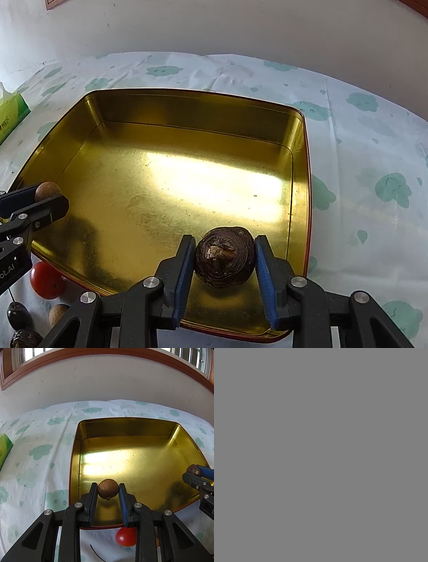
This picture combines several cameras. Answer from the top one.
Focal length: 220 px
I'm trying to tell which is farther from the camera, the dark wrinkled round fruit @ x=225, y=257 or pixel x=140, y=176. pixel x=140, y=176
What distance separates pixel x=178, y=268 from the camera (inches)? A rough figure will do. roughly 3 inches
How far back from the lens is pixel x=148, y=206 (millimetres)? roughly 173 millimetres
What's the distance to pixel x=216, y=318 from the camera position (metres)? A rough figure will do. roughly 0.12 metres
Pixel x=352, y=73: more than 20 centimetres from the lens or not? yes
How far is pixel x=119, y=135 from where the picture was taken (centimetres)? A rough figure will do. roughly 23 centimetres
